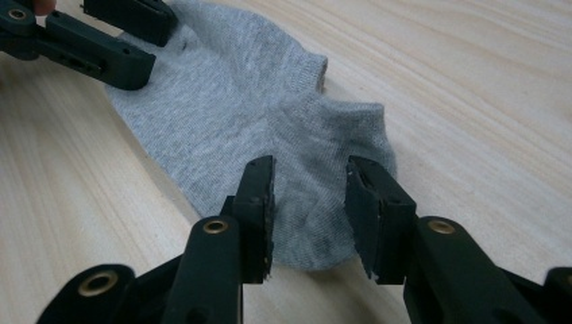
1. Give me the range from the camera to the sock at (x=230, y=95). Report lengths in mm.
136 mm
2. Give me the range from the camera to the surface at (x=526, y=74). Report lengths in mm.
127 mm
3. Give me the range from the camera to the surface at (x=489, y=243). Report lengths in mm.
103 mm
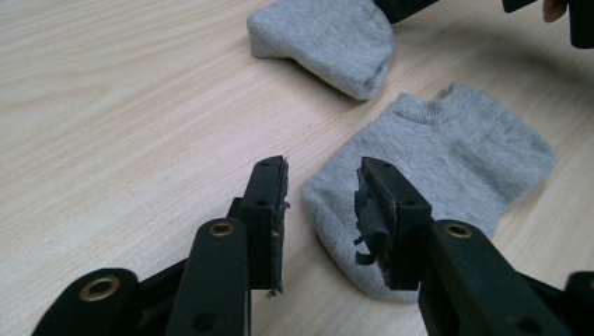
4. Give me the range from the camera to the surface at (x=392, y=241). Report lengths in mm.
73 mm
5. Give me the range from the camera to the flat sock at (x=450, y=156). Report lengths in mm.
163 mm
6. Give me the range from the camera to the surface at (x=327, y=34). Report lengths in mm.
184 mm
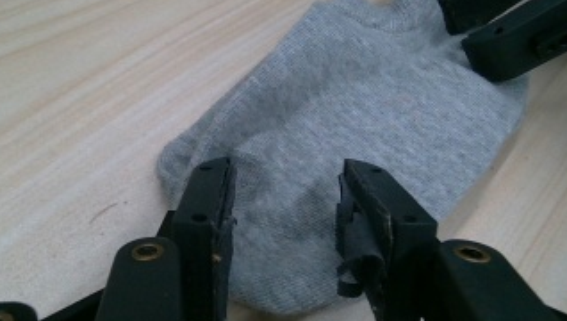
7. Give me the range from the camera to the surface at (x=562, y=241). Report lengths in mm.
139 mm
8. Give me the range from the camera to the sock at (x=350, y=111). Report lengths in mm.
132 mm
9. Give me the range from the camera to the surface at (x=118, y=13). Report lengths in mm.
153 mm
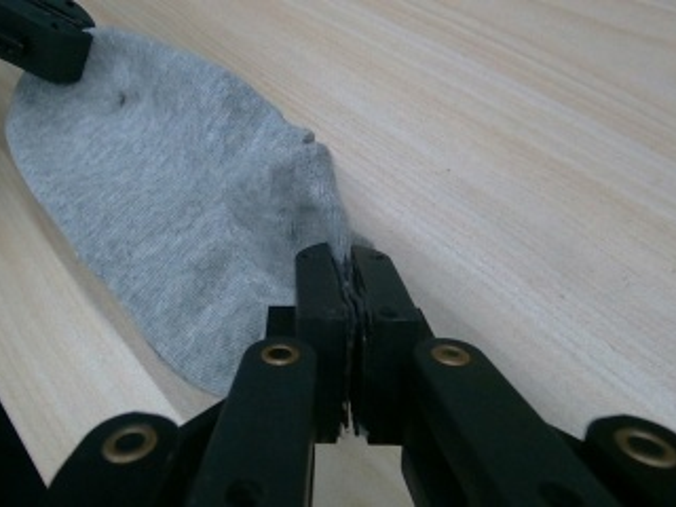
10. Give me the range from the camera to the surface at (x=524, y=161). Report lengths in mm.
162 mm
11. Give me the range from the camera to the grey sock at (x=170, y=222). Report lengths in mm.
151 mm
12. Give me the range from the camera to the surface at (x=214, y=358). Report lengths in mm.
121 mm
